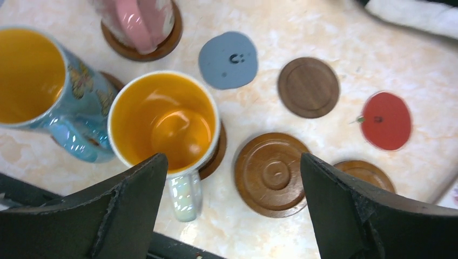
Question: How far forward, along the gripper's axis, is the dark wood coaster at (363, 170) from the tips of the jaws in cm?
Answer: 8cm

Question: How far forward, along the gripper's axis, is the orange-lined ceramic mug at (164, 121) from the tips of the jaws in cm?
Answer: 12cm

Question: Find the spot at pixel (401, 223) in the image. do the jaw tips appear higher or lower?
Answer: higher

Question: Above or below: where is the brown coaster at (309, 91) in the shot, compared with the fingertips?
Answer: above

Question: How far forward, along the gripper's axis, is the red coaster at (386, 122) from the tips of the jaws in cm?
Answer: 14cm

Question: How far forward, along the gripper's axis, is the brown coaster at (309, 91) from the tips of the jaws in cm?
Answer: 17cm

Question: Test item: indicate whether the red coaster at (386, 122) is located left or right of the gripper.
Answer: right

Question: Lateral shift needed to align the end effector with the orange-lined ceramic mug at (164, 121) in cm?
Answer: left 9cm

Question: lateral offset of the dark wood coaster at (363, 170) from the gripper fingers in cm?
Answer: right 18cm

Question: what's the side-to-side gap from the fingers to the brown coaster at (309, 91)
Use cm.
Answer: right 11cm

